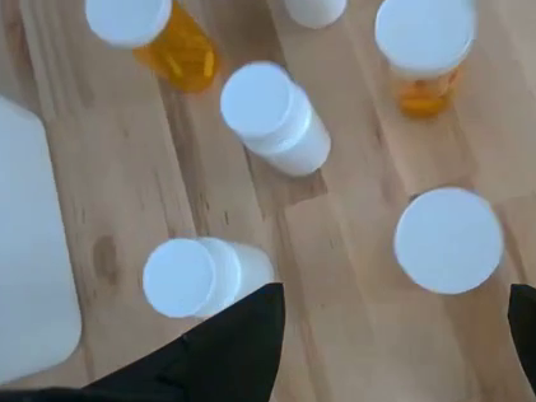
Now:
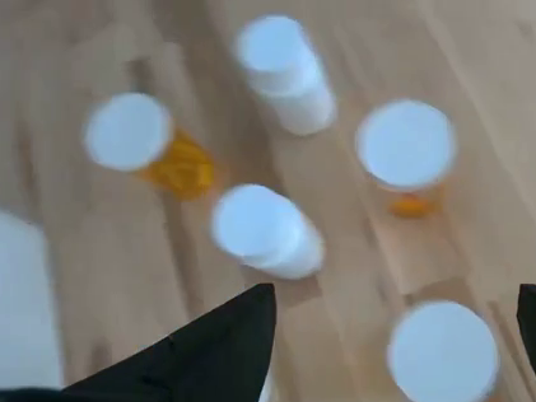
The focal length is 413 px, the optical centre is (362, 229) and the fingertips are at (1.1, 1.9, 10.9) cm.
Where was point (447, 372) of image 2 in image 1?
[452, 256]
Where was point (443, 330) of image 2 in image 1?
[450, 220]
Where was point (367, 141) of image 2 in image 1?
[382, 20]
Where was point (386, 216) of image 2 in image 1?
[394, 115]
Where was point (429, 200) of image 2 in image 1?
[441, 92]
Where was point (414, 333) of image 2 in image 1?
[422, 218]
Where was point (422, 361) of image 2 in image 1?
[428, 245]
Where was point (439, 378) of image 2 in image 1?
[444, 261]
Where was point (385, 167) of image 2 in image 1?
[398, 47]
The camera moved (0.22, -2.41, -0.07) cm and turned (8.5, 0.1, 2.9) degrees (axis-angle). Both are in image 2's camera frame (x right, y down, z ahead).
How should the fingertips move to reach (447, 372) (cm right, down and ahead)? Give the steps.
Match in image 1: (452, 256)
Lens distortion: small
Corrected for the turn = (452, 256) rotated by (-8.5, -0.1, -2.9) degrees = (456, 314)
Parallax in y = 314 - 372 = -58 px
Pixels from centre = 314 - 229 = 85 px
Depth = (focal length * move down - pixels from centre * move ahead) / parallax = (413 * (-2.41) - 85 * (-0.07)) / (-58) = (-995.33 - (-5.95)) / (-58) = -989.38 / (-58) = 17.1 cm
Right of the camera = (x - centre x) * depth / focal length = (447 - 362) * 17.1 / 413 = 3.5 cm
Down from the camera = (y - centre y) * depth / focal length = (372 - 229) * 17.1 / 413 = 5.9 cm
Offset = (right, down, depth) - fingertips = (3.5, 5.9, 17.1) - (1.1, 1.9, 10.9) = (2.4, 4.0, 6.2) cm
If I closed now, would that point be between the fingertips? no
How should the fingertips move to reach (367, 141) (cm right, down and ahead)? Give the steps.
Match in image 1: (382, 20)
Lens distortion: small
Corrected for the turn = (382, 20) rotated by (-8.5, -0.1, -2.9) degrees = (372, 91)
Parallax in y = 91 - 141 = -50 px
Pixels from centre = 91 - 229 = -138 px
Depth = (focal length * move down - pixels from centre * move ahead) / parallax = (413 * (-2.41) - (-138) * (-0.07)) / (-50) = (-995.33 - 9.66) / (-50) = -1004.99 / (-50) = 20.1 cm
Right of the camera = (x - centre x) * depth / focal length = (367 - 362) * 20.1 / 413 = 0.2 cm
Down from the camera = (y - centre y) * depth / focal length = (141 - 229) * 20.1 / 413 = -4.3 cm
Offset = (right, down, depth) - fingertips = (0.2, -4.3, 20.1) - (1.1, 1.9, 10.9) = (-0.9, -6.2, 9.2) cm
If I closed now, would that point be between the fingertips? no
